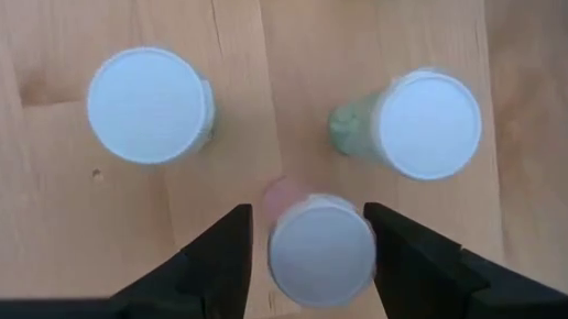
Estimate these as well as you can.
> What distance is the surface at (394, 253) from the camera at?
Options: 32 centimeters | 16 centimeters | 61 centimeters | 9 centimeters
9 centimeters
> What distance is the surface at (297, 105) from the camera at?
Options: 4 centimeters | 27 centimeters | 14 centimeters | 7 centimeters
14 centimeters
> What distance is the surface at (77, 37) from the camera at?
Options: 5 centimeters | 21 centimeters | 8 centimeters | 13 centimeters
13 centimeters
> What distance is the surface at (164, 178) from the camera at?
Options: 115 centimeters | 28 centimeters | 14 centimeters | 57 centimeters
14 centimeters
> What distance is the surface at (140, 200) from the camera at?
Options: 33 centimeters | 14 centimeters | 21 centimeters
14 centimeters
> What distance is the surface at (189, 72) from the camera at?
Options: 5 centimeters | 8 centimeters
8 centimeters
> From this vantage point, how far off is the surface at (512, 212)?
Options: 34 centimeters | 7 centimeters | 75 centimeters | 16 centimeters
16 centimeters
